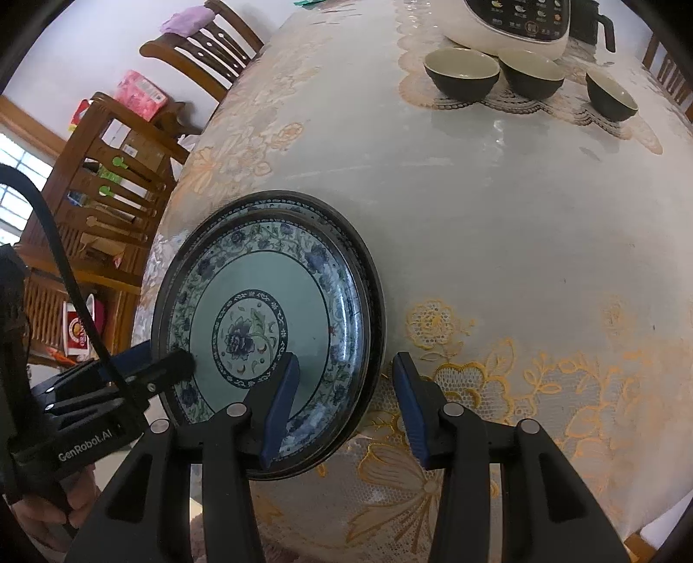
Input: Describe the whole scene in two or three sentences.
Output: A gripper with blue-tipped fingers reaches over a table covered with a shiny floral tablecloth, where round plates with a blue floral design are stacked. Three small dark bowls with pale insides sit near an appliance at the far end. Wooden chairs stand along the left side of the table.
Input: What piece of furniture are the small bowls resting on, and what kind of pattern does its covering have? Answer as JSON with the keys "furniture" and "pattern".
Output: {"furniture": "table", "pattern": "floral"}
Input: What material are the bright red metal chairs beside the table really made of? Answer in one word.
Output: Wood
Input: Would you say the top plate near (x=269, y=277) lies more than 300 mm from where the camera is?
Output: Nope.
